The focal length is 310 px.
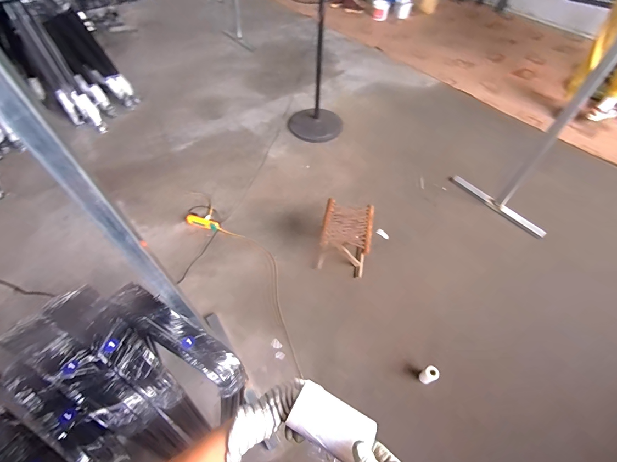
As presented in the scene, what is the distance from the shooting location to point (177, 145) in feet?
7.499

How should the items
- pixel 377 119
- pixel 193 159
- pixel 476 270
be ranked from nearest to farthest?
pixel 476 270 → pixel 193 159 → pixel 377 119

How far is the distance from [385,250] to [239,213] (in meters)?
0.931

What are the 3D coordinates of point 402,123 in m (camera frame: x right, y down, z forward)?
(0.781, -0.893, 2.558)

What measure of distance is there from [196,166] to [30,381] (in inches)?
70.97

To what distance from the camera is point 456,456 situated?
4.104ft

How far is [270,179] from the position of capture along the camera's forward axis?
2.123m

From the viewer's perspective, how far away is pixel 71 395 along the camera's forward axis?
1.740ft

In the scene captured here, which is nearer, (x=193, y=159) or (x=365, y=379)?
(x=365, y=379)

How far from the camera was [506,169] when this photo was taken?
1.873m

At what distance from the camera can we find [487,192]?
198.6 centimetres

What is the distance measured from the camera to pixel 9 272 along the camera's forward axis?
1.652 metres

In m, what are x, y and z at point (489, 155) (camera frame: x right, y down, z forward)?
(1.341, -0.562, 2.291)

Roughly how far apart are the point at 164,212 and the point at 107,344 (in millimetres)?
1540

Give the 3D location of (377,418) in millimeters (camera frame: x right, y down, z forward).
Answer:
(282, 772, 1269)

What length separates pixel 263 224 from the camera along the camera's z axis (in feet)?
6.208

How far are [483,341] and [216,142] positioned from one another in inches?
85.58

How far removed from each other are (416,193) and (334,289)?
0.994m

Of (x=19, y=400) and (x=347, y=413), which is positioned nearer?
(x=347, y=413)

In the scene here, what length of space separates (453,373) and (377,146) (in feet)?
5.111

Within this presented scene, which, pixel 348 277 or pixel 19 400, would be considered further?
pixel 348 277

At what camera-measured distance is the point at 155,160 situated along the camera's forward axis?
7.341 feet

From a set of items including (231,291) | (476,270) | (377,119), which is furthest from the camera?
(377,119)
